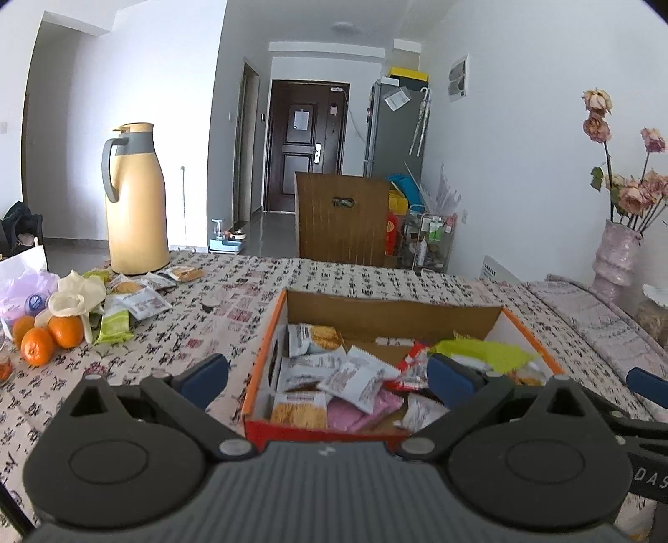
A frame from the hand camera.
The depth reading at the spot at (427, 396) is 31 centimetres.
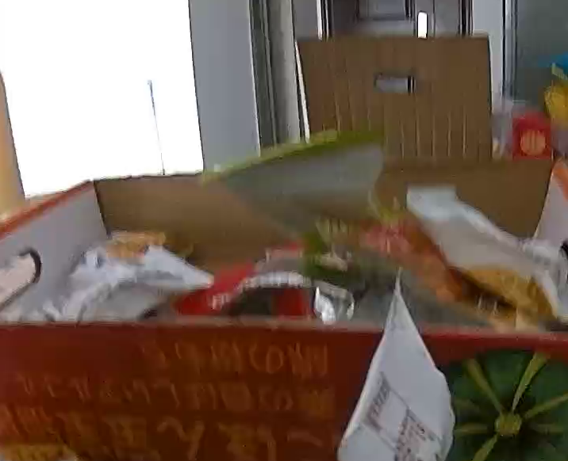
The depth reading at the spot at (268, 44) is 376 centimetres.
